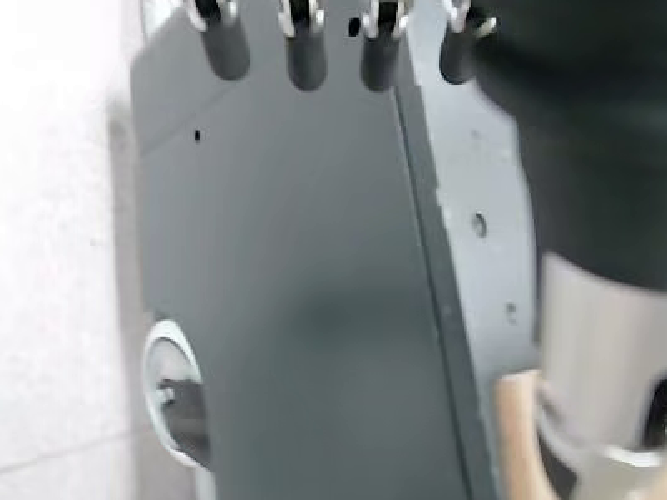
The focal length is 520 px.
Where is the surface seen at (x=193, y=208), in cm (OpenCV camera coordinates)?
(-11.9, -3.6, 45.8)

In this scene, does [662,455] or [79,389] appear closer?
[662,455]

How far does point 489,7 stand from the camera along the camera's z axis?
0.060m

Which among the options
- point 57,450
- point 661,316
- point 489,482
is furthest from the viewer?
point 57,450

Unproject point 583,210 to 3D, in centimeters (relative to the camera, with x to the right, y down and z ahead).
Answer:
(3.0, -0.5, 6.2)

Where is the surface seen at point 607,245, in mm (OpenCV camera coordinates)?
(34, -1, 62)

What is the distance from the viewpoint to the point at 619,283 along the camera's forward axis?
6.4 centimetres

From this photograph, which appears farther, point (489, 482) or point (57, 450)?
point (57, 450)

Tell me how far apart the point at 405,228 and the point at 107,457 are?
43.9 centimetres

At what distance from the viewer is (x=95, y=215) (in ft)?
1.957

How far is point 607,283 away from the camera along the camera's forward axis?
0.065 metres

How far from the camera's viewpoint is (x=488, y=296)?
26.0cm

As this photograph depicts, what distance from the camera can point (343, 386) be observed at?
301mm

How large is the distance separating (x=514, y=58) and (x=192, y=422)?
0.471 meters

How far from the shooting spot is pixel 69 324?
55.3 centimetres

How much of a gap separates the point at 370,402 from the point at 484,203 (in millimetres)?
126

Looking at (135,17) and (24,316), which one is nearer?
(24,316)

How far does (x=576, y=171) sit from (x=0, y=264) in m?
0.586

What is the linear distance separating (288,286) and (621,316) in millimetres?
288

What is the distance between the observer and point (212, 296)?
0.429 meters

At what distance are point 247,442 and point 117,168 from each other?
0.387 m

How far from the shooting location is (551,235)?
0.069 meters

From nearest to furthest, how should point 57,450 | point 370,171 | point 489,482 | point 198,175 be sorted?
1. point 489,482
2. point 370,171
3. point 198,175
4. point 57,450
